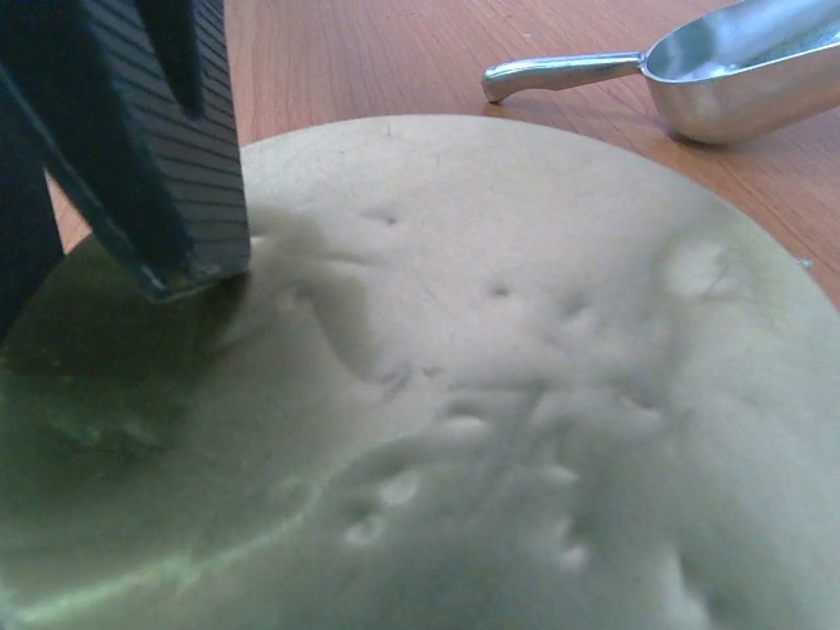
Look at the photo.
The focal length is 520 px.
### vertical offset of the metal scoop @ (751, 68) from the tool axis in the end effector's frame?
7.2 centimeters up

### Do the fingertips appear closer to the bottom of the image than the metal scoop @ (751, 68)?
Yes

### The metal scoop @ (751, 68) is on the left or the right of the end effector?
Right

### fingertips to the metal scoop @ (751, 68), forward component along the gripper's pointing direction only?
10.9 centimeters

